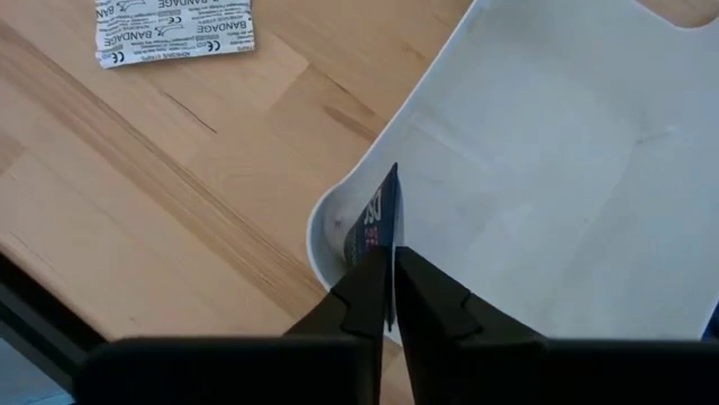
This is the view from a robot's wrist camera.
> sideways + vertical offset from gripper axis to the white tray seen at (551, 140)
Right: 4.1 inches and up: 0.5 inches
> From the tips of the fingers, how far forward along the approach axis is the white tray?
~4.7 inches
